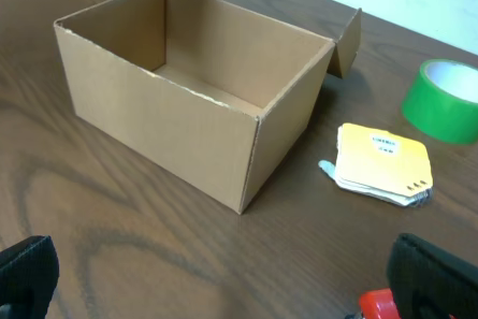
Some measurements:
If a wipe transition reveals the image starting from the right edge, is the gripper revealed before or after the yellow notepad?
Options: before | after
=> after
After applying np.flipud to the image, which would appear lower, the yellow notepad or the tape roll?
Options: the yellow notepad | the tape roll
=> the tape roll
